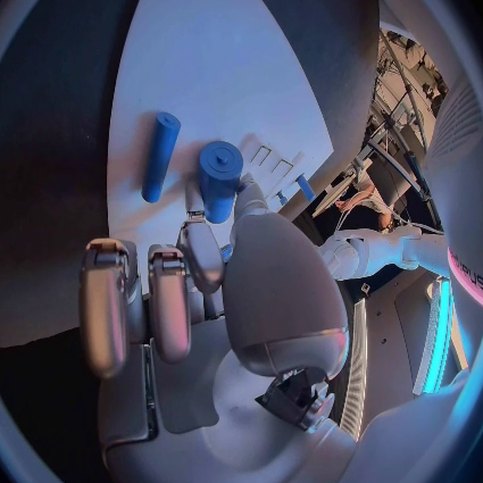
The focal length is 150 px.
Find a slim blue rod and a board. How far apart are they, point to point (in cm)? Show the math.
Slim blue rod: at (159, 158), depth ≈ 8.0 cm
Board: at (209, 58), depth ≈ 6.4 cm
Gap in the image plane ≈ 5.2 cm
Depth gap = 8.0 - 6.4 = 1.6 cm
Total distance = √(gap in the image plane² + depth gap²) = √(5.2² + 1.6²) = 5.4 cm
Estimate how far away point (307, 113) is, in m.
0.142
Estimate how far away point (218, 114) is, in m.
0.096
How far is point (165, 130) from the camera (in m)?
0.069
